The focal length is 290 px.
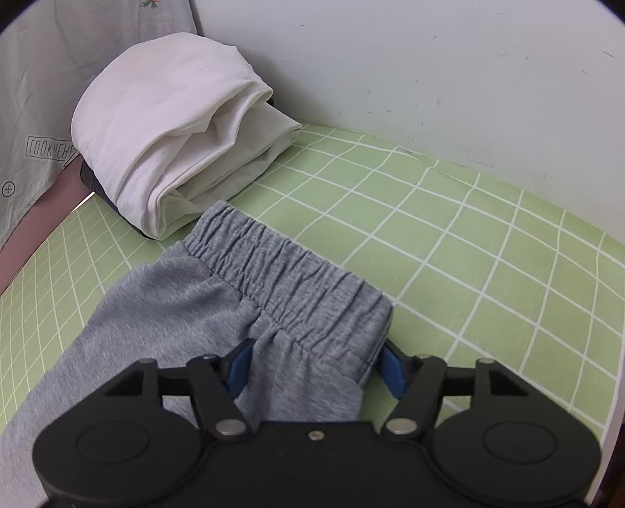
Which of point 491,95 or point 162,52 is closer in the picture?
point 491,95

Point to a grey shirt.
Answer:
[35, 117]

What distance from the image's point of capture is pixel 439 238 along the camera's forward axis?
0.685 ft

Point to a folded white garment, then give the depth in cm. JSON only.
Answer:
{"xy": [172, 129], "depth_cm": 19.8}

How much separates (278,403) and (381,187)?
0.203 meters

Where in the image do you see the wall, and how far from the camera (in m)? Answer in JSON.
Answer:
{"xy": [430, 78], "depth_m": 0.210}

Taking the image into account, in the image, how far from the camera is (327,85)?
29.3cm

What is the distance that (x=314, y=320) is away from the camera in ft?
0.452

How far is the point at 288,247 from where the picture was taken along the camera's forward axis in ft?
0.517

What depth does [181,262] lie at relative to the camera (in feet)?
0.539

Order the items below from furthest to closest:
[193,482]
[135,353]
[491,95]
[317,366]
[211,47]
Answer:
[211,47] > [491,95] > [135,353] > [317,366] > [193,482]

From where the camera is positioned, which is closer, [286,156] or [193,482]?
[193,482]

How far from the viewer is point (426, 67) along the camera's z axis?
202mm

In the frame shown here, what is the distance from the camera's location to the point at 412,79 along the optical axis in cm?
22.3

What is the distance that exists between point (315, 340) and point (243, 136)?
0.223 m

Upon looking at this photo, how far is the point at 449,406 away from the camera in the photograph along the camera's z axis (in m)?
0.131

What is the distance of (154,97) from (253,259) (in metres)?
0.236

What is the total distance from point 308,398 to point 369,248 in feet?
0.405

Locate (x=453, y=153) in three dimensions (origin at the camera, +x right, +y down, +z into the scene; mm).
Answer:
(135, -119, 253)

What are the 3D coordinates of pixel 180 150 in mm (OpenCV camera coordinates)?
(-121, -105, 217)
